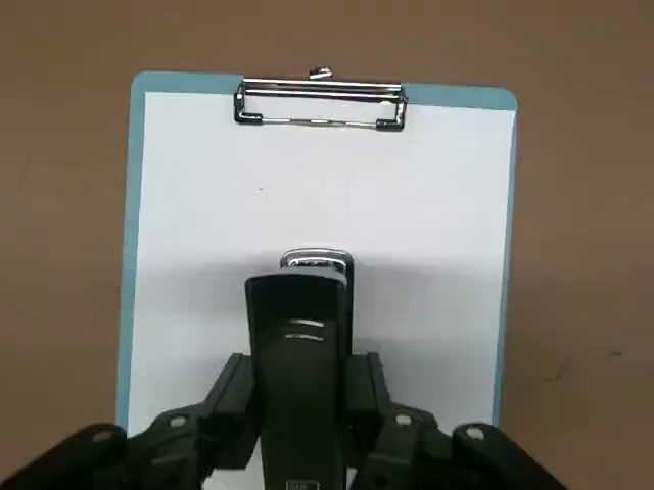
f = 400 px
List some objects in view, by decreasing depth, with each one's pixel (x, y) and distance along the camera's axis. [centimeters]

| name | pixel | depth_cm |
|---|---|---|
| blue clipboard | [165, 82] | 22.6 |
| white paper sheet | [420, 210] | 22.4 |

